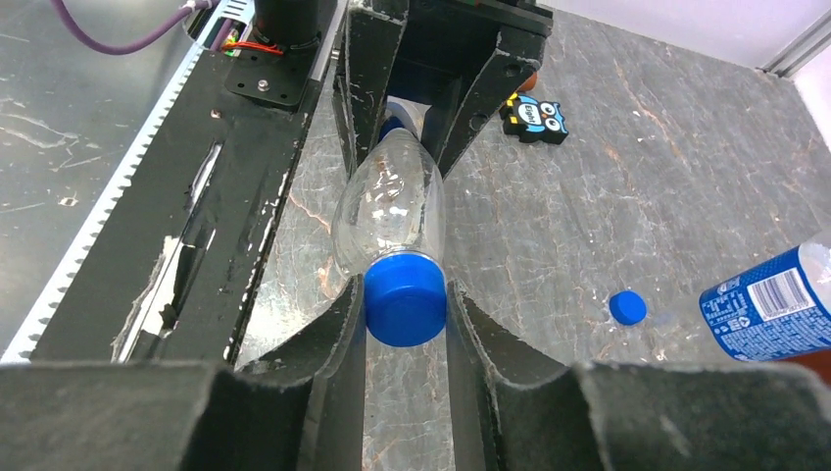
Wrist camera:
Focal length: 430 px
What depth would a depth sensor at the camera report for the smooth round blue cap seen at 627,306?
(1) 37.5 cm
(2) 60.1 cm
1
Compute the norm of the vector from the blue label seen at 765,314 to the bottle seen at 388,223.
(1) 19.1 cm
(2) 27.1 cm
2
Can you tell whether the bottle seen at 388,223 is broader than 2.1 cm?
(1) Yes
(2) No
1
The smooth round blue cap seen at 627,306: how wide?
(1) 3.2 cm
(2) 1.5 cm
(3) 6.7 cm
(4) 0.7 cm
1
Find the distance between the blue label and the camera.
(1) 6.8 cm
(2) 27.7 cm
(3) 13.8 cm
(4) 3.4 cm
2
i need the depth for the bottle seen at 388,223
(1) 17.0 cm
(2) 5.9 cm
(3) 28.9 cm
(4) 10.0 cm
1
